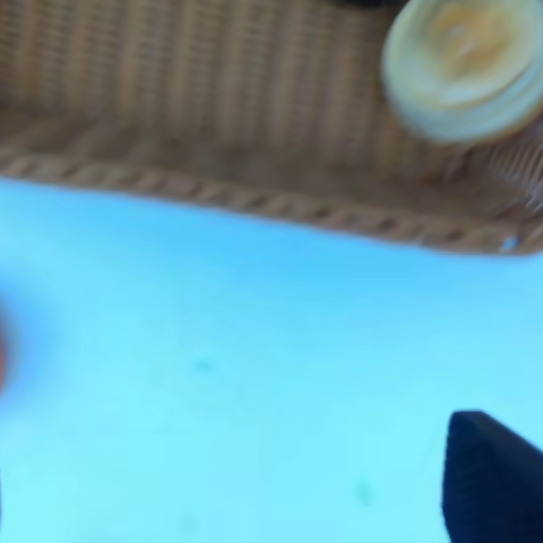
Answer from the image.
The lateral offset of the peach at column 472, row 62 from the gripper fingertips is 10.9 centimetres to the right.
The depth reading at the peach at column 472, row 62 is 28.4 centimetres.
